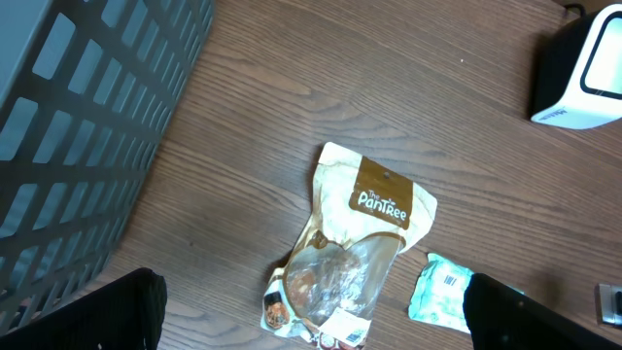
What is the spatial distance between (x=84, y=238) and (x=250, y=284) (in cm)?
17.7

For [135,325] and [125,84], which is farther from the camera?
[125,84]

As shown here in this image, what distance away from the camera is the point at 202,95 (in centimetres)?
36.0

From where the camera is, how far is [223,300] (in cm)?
35.6

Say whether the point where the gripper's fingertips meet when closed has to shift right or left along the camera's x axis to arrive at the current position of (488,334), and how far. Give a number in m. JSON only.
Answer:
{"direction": "right", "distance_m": 0.048}

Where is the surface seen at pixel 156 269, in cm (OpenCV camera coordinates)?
(-17.3, 10.4, 34.8)

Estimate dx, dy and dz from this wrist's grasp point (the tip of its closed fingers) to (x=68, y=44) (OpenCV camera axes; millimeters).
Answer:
(-105, -91, 40)

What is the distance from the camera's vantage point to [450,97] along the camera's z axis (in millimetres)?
401

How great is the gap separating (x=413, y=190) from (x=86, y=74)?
0.31 m

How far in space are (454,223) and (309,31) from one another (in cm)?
29.7

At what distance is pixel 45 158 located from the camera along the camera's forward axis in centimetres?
15.2

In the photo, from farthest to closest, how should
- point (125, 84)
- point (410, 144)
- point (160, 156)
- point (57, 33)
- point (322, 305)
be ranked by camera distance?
point (410, 144), point (160, 156), point (322, 305), point (125, 84), point (57, 33)

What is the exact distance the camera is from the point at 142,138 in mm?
278

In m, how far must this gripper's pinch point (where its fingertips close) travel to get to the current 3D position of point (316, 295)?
0.25

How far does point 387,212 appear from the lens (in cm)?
33.3

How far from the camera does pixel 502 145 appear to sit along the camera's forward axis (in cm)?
40.9

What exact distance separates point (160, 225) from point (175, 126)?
0.11m

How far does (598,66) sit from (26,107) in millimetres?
495

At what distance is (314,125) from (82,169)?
0.787 feet

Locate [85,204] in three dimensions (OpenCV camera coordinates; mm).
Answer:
(-157, 20, 216)

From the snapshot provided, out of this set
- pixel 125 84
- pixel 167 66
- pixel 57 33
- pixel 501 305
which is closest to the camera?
pixel 501 305

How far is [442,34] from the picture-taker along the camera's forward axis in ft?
1.32

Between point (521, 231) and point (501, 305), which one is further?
point (521, 231)

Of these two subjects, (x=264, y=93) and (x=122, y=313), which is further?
(x=264, y=93)

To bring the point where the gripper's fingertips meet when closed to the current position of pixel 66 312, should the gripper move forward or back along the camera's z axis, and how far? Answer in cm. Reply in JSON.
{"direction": "back", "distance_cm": 3.0}

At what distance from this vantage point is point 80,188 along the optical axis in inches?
7.87

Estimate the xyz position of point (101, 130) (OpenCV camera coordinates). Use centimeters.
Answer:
(-13.3, -2.9, 19.7)
